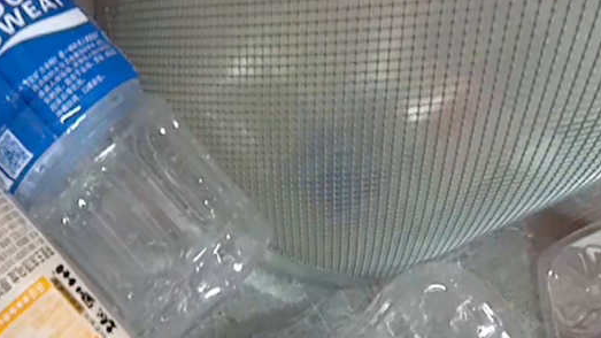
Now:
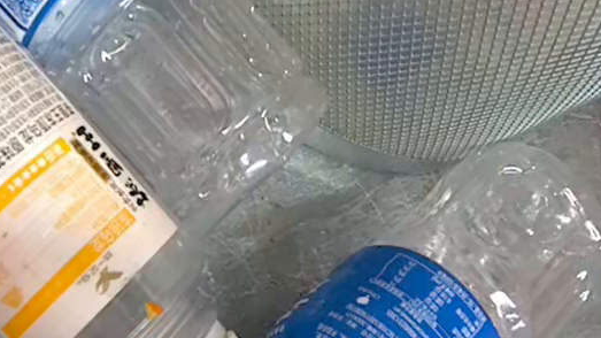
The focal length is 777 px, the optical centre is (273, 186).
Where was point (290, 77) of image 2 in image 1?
[239, 216]
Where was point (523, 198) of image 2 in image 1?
[449, 311]
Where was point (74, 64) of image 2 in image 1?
[54, 209]
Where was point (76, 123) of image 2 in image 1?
[55, 263]
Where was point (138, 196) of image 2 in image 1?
[108, 323]
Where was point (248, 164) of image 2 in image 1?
[204, 292]
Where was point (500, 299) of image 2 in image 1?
out of view
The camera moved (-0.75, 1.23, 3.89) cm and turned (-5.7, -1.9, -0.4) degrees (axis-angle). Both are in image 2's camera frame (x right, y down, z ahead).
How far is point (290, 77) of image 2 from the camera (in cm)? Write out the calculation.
Match in image 1: (239, 216)
Lens distortion: small, but non-square pixels can throw off triangulation
Depth ≈ 22.3 cm
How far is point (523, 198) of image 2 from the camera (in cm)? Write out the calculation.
Match in image 1: (449, 311)
Lens distortion: small, but non-square pixels can throw off triangulation
Depth ≈ 26.7 cm
